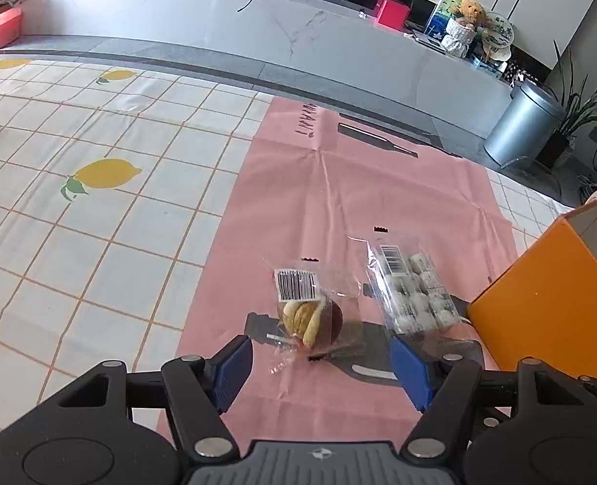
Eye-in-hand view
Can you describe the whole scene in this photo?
Two clear packets with barcode labels lie on a pink mat, on top of a tiled-pattern cloth printed with lemons. A black gripper with blue pads reaches in from the bottom, and part of an orange box is at the right. In the background are a grey metallic container, a plant and a small teddy bear.
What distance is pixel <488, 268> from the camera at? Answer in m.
0.308 m from the camera.
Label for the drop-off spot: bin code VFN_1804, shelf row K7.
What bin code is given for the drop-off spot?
VFN_1804
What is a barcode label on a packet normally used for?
It is scanned to identify the product.
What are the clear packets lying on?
They are lying on a pink mat with dark cutlery-like shapes printed on it.
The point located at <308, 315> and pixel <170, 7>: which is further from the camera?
Pixel <170, 7>, it's more distant.
